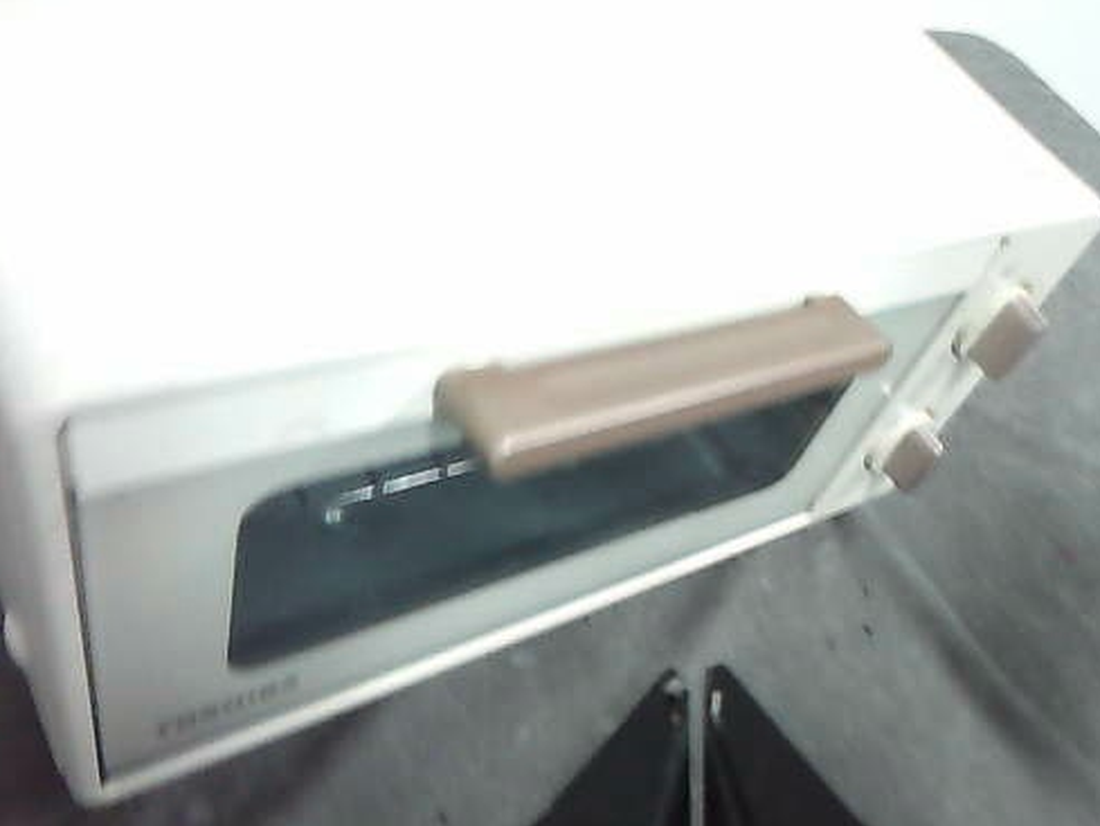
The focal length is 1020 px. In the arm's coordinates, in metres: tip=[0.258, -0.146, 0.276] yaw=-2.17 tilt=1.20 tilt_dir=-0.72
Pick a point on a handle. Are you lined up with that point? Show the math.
Handle: at (657, 385)
Going straight down, the gripper lands: below the image
Error right in the image ~ 0.006 m
Error up in the image ~ 0.123 m
Image right, in the arm's axes = (cos(yaw), sin(yaw)) = (cos(-2.17), sin(-2.17)) = (-0.564, -0.826)
Image up, in the arm's axes = (-sin(yaw), cos(yaw)) = (0.826, -0.564)
Move = error right * image right + error up * image up = 0.006 * (-0.564, -0.826) + 0.123 * (0.826, -0.564) = (0.098, -0.074) m
Target = tip + move = (0.258, -0.146) + (0.098, -0.074) = (0.356, -0.220) m
Length of the move = sqrt(0.098**2 + (-0.074)**2) = 0.123 m
Lined up (within 0.02 m)? 0.123 >= 0.02, so no
